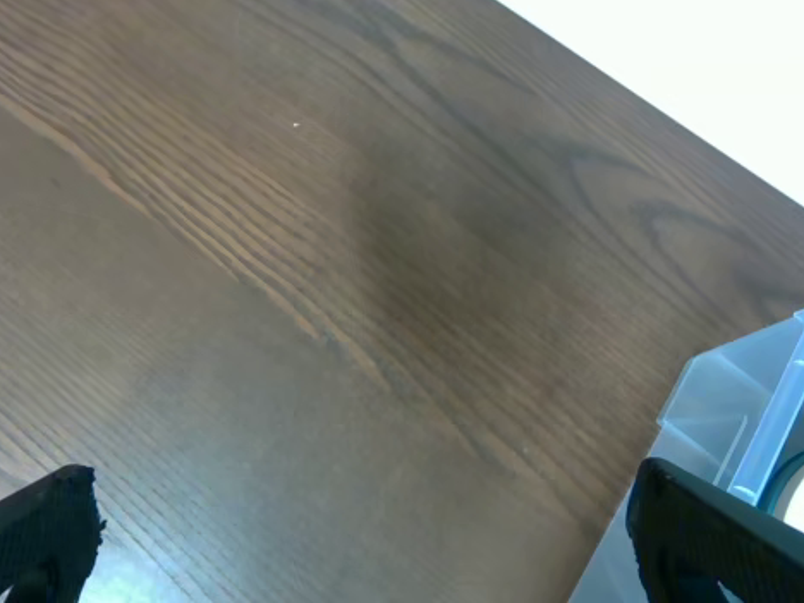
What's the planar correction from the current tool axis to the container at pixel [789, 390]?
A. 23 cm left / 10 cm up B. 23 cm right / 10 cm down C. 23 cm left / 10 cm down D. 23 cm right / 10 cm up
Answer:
B
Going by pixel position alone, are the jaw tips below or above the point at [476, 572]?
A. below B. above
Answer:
B
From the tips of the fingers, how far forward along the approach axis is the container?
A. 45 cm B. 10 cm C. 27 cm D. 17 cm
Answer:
D
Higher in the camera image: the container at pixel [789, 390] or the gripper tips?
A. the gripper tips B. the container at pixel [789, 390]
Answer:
B
